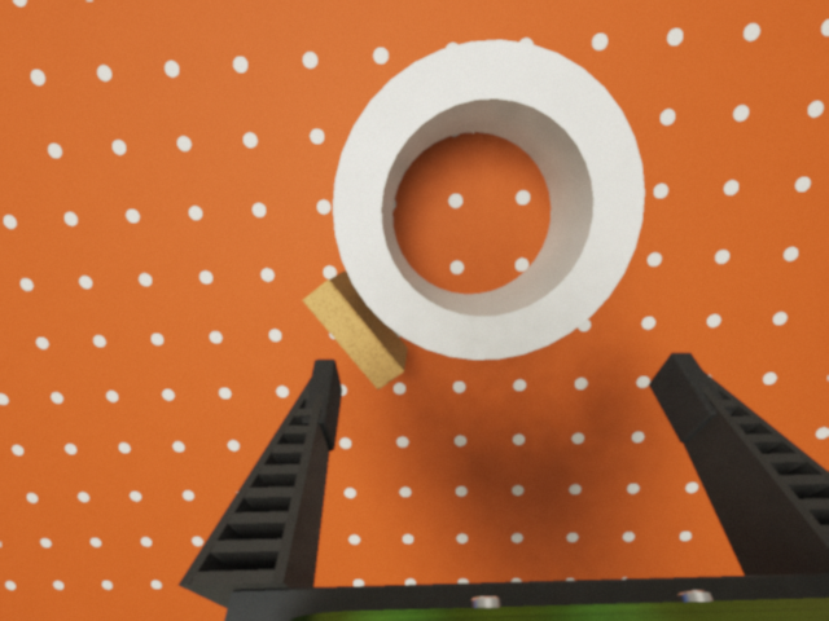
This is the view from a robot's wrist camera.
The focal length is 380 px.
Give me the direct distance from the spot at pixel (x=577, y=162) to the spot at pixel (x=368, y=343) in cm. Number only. 10.7
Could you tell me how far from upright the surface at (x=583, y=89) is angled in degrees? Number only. 90
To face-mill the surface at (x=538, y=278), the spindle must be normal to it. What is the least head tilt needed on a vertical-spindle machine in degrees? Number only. 90
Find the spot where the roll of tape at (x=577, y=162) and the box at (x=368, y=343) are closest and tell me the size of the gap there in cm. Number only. 1.0
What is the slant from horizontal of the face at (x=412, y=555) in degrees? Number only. 0
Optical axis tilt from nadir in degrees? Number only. 13
